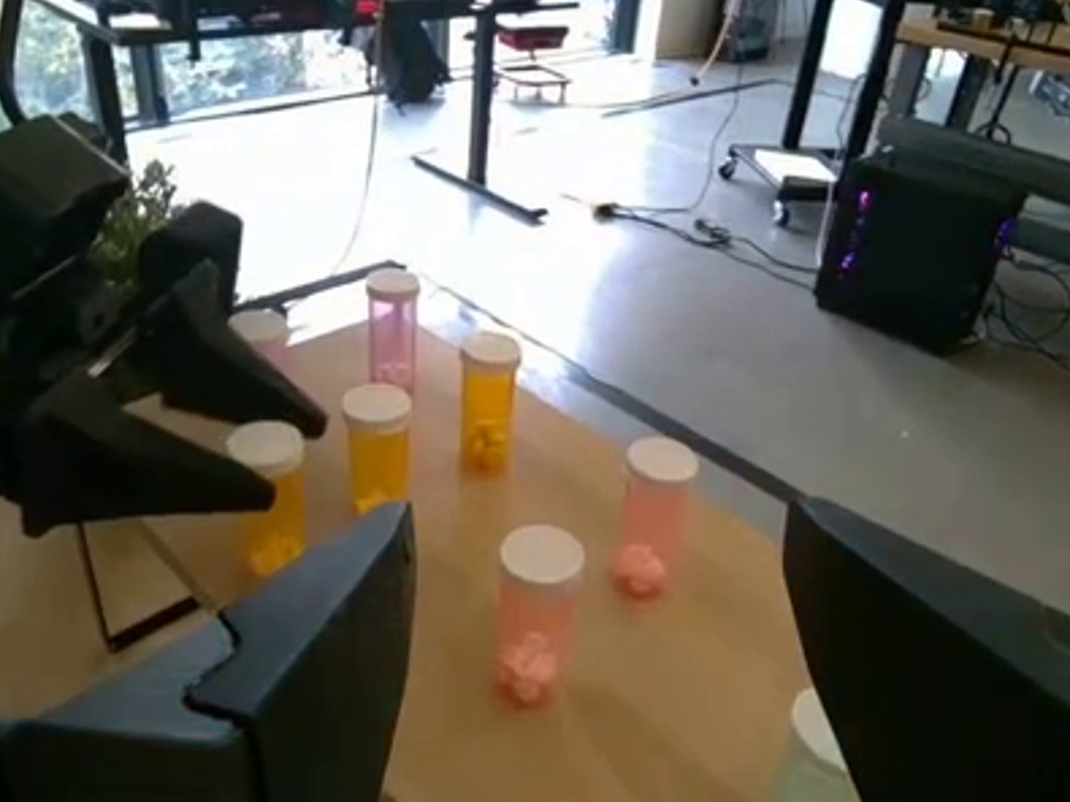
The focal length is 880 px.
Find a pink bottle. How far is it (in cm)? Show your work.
Position in the image: (662, 461)
Opposite edges: (622, 514), (686, 522)
Apparent size = √((686 - 622)² + (522 - 514)²) = 64 px
Real size ≈ 2.4 cm
Distance = focal length × real size / apparent size = 880 × 2.4 / 64 = 33.0 cm
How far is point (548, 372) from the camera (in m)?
2.376
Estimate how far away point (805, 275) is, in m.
3.084
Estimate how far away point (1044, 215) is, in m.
3.303
